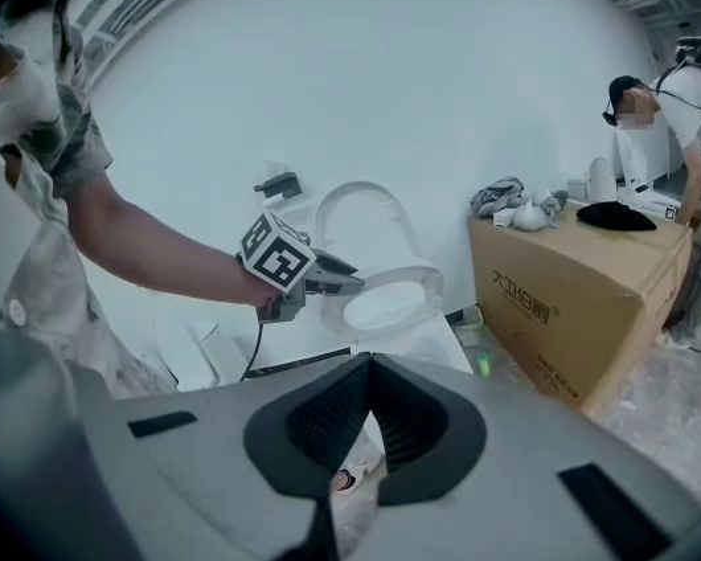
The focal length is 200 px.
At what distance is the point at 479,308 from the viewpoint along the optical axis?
113.3cm

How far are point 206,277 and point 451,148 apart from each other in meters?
1.072

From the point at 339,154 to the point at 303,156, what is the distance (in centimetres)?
16.9

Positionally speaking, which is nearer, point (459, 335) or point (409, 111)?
point (409, 111)

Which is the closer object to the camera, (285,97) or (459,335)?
(285,97)

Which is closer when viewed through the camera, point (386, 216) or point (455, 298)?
point (386, 216)

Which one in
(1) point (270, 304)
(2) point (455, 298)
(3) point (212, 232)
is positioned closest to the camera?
(1) point (270, 304)

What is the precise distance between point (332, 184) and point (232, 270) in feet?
2.464

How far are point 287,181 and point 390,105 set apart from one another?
23.60 inches

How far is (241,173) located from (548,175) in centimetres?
175.3

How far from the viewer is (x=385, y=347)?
74.1 centimetres

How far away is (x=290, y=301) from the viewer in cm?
29.7

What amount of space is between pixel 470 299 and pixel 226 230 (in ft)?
4.958

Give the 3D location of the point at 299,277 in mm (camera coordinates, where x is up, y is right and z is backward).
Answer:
(4, -69, -270)

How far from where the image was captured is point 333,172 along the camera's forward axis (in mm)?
852

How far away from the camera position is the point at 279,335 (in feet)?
4.148

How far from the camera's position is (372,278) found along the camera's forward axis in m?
0.367

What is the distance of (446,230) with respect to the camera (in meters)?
0.964

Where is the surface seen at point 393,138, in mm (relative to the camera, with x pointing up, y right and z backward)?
(654, 190, -769)

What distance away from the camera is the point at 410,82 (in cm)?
63.8

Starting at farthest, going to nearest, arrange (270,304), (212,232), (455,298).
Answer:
1. (455,298)
2. (212,232)
3. (270,304)

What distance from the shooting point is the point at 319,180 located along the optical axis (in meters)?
0.870

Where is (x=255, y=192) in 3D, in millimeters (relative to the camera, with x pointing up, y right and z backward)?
(426, -480, -896)
